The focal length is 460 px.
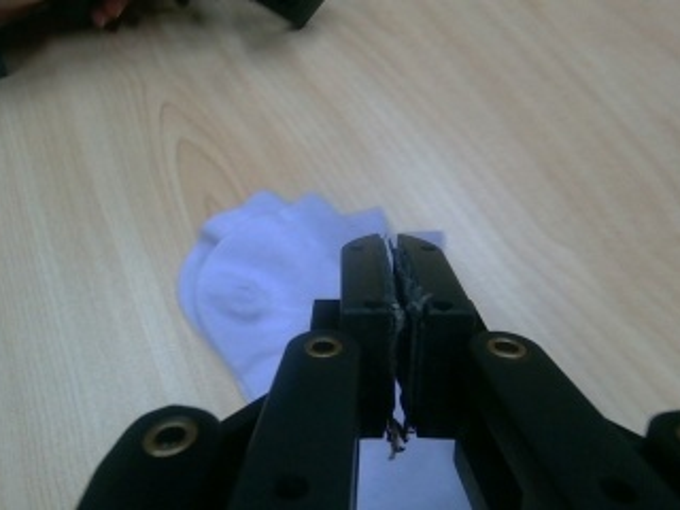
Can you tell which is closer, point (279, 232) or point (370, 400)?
point (370, 400)

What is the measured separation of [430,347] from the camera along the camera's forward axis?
0.08m

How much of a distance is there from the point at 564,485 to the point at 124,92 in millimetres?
269

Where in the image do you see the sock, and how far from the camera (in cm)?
(258,287), 19.2 cm

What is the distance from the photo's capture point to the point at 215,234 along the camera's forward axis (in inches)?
8.04

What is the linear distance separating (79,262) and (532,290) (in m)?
0.20

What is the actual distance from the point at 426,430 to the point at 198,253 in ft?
0.49

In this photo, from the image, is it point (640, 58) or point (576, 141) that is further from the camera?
point (640, 58)

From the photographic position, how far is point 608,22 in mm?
271

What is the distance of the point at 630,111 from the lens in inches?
9.43

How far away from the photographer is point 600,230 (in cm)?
20.8

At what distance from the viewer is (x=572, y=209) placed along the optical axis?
213 millimetres

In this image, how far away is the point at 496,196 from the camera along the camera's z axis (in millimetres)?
216

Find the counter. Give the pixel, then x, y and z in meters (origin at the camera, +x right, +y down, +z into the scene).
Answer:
(581, 160), at (0.119, -0.047, 0.226)

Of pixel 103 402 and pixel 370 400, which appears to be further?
pixel 103 402

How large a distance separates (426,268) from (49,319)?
0.17 meters

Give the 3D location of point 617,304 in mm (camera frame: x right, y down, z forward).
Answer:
(116, 21, 192)

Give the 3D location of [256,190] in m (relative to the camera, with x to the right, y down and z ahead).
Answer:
(-0.040, -0.031, 0.219)

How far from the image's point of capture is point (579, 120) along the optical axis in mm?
237
